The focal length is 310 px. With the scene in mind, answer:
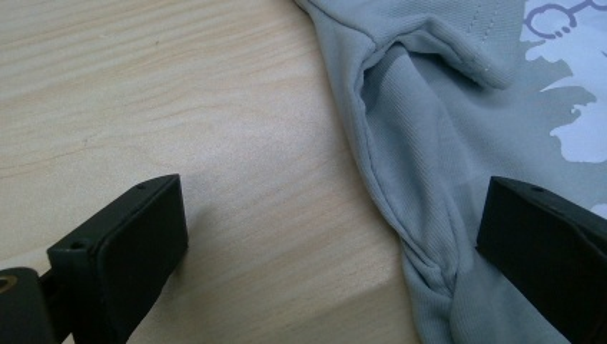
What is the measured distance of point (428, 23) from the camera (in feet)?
0.31

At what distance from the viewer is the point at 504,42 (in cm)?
10.8

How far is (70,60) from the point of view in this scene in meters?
0.12

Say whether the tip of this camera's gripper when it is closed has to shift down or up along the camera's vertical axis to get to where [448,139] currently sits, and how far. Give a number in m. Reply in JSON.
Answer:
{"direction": "up", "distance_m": 0.017}

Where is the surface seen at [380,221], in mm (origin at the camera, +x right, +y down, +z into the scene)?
(24, 16, 99)

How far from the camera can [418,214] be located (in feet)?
0.29

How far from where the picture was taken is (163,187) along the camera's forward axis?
78mm

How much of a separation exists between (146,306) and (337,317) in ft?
0.17

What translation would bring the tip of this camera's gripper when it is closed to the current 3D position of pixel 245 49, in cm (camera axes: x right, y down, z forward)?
(-3.2, -5.6, 0.8)

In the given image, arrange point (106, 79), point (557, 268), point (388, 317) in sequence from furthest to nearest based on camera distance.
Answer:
point (106, 79) > point (388, 317) > point (557, 268)

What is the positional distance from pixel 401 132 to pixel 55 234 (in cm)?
11.3

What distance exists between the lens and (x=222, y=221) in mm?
99

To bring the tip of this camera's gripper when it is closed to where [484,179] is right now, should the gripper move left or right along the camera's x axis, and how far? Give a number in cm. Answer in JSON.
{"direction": "right", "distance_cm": 4.4}

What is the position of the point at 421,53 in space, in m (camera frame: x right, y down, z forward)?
(0.041, -0.042, 0.108)

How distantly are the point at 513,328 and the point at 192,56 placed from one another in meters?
0.14

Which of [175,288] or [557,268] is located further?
[175,288]

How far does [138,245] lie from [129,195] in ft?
0.04

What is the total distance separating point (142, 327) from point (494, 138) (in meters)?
0.13

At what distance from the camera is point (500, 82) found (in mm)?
103

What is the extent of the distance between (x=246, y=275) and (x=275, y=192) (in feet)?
0.09

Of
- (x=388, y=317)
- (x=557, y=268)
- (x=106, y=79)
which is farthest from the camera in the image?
(x=106, y=79)

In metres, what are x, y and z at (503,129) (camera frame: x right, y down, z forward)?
(0.069, -0.015, 0.106)

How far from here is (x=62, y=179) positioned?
0.340 feet

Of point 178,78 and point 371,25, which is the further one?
point 178,78

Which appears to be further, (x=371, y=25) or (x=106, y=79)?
(x=106, y=79)

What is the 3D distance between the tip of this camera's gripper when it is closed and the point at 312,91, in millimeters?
38

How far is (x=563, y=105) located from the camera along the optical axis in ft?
0.36
